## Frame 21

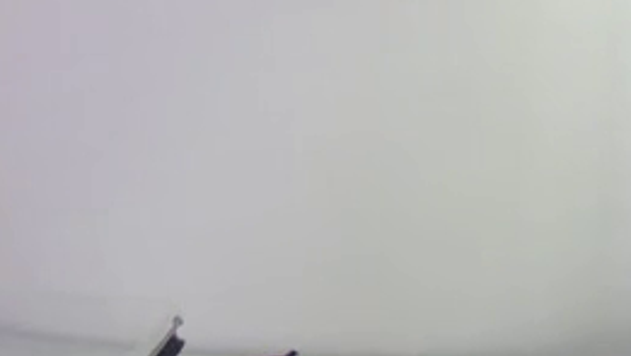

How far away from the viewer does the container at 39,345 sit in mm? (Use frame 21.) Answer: Looking through the camera, the container at 39,345 is about 803 mm away.
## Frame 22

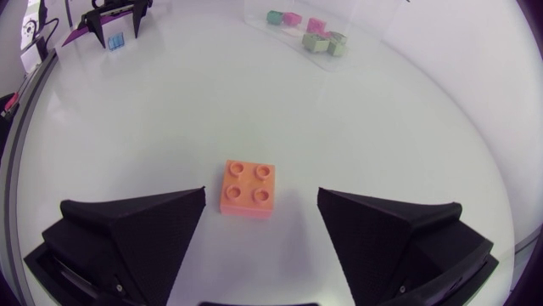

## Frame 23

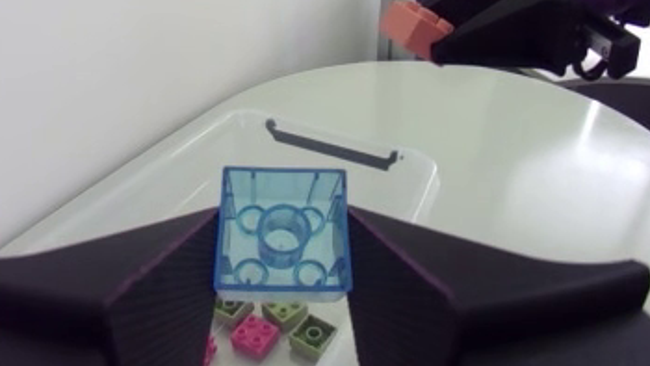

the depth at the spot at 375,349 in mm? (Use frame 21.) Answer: The spot at 375,349 sits 800 mm from the camera.
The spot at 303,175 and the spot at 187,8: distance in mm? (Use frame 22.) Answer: A string stretched from the spot at 303,175 to the spot at 187,8 would measure 535 mm.
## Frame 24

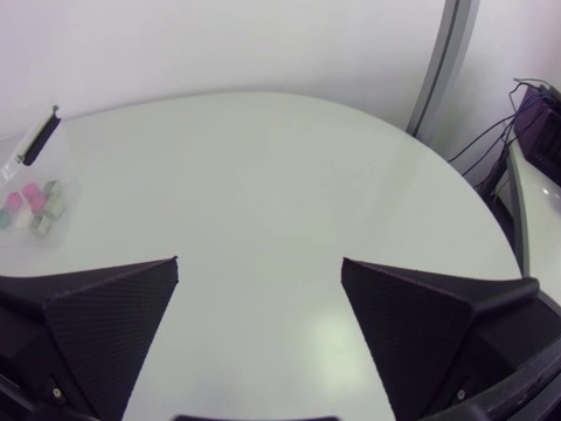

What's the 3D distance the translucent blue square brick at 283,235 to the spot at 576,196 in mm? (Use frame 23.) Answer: The distance separating the translucent blue square brick at 283,235 and the spot at 576,196 is roughly 596 mm.
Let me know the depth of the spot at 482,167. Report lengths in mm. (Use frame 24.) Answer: The distance between the lens and the spot at 482,167 is 1058 mm.
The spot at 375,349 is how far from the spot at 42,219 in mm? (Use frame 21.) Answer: The Euclidean distance from the spot at 42,219 to the spot at 375,349 measures 581 mm.
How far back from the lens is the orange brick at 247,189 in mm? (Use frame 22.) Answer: The distance between the lens and the orange brick at 247,189 is 112 mm.
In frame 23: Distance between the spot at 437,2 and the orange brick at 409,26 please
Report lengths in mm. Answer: distance from the spot at 437,2 to the orange brick at 409,26 is roughly 46 mm
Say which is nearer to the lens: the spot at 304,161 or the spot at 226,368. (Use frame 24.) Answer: In the depth comparison of the spot at 304,161 and the spot at 226,368, the closer one is the spot at 226,368.
